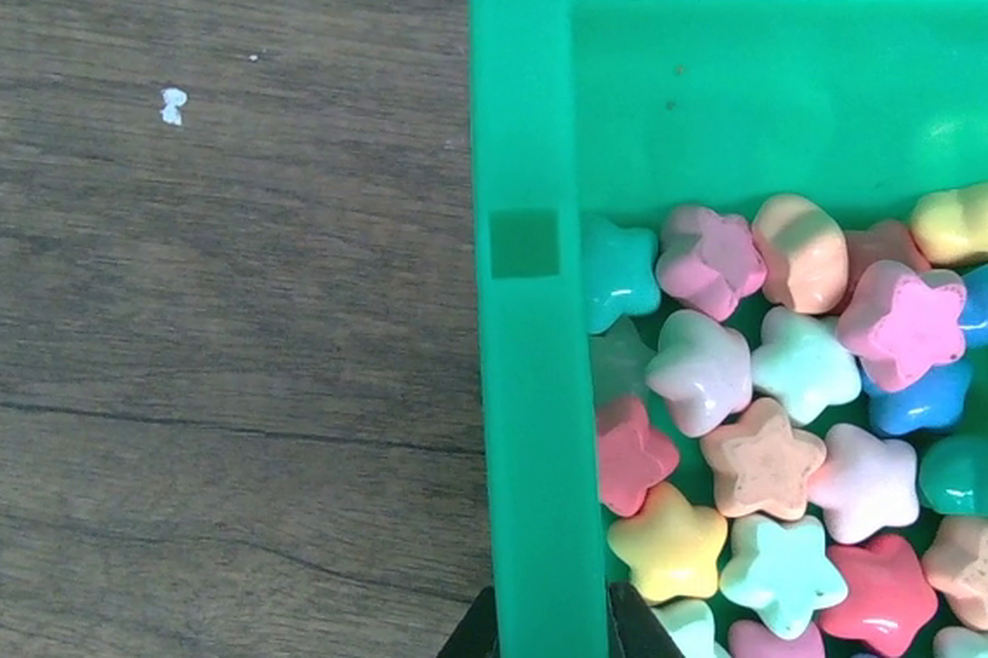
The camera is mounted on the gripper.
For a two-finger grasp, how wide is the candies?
23 millimetres
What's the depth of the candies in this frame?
129 millimetres
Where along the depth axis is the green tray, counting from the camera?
69 millimetres
